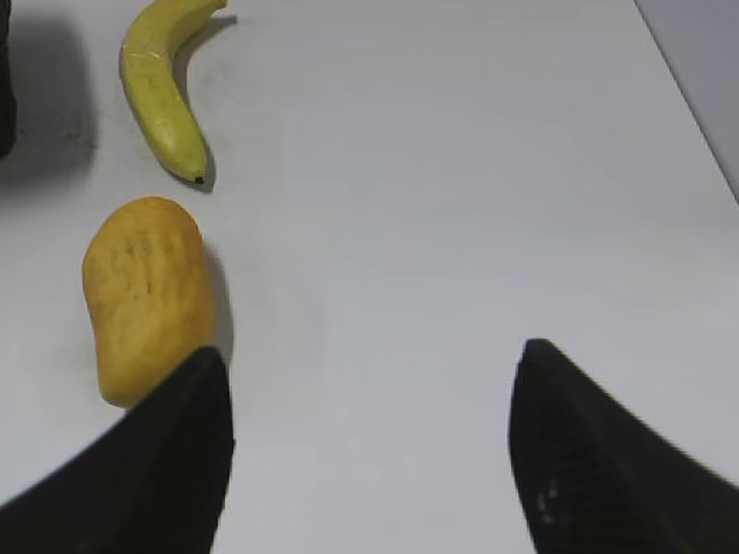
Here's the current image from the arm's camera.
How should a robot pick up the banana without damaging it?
Grip it gently across the middle of its curve, using only light force to avoid bruising it.
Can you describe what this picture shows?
A banana and a plump orange-yellow fruit lie on a pale surface, with two dark gripper fingers at the bottom and part of a dark object at the left edge.
Estimate the camera's range to the spot at pixel <509, 277>.
15.8 in
What's the distance to the fat orange-yellow fruit located at <145, 299> from the camera position?
13.1 in
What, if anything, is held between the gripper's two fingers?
Nothing is held between the fingers, which are open.
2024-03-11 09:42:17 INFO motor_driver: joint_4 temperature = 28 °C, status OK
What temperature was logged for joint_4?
28 °C
Tell me how far into the scene the spot at pixel <722, 178> sits, measured from the camera.
17.6 in
What distance is the spot at pixel <218, 504> from the camera at?
4.4 in
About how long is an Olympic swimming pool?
An Olympic swimming pool is 50 metres long.
